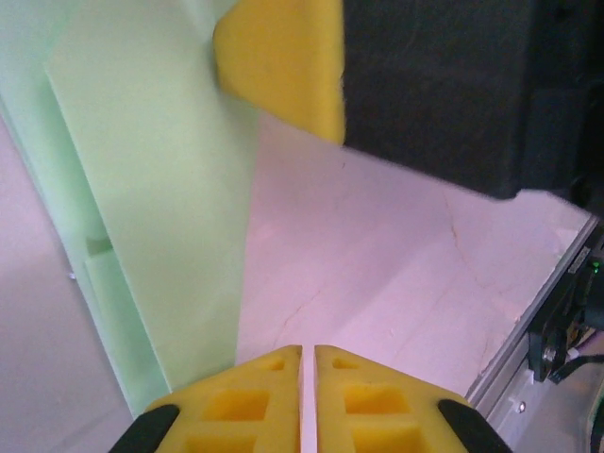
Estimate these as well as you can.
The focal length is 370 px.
Who's farther from the camera here, the spot at (324, 246) or the spot at (437, 201)?
the spot at (437, 201)
how far is the spot at (212, 252) from the spot at (319, 337) in real life
Give it in cm. No need to be exact.
6 cm
Estimate the real-world distance between the spot at (120, 400) and the spot at (324, 246). Give it in cm. No need to be exact.
7 cm
Estimate the camera's range to the spot at (212, 252). Give it in cm. No need to be exact.
10 cm
What's the depth of the spot at (268, 335) in this frame? Give it in cm. No need to be exact.
12 cm
Could you estimate how far the spot at (120, 400) is from the camera? Give it in cm. No need to be exact.
9 cm
camera distance: the spot at (421, 356) less than the spot at (319, 337)? Return a boolean.
false
